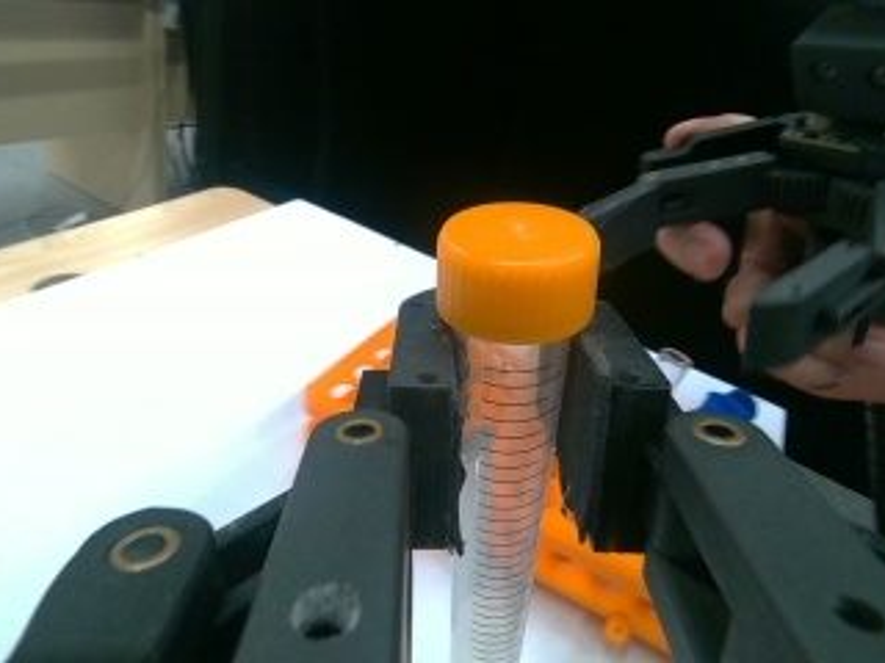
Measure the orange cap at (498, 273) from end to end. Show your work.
True size ≈ 2.3 cm
Edges: (438, 273), (595, 273)
Size in pixels = 595 − 438 = 157 px
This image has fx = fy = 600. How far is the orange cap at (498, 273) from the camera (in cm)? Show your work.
Distance = focal length × true size ÷ size in pixels = 600 × 2.3 ÷ 157 = 8.8 cm
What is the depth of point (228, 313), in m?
0.440
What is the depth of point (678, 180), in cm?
21.6
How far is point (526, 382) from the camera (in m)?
0.090
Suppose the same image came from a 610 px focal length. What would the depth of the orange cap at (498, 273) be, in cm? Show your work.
Distance = focal length × true size ÷ size in pixels = 610 × 2.3 ÷ 157 = 8.9 cm
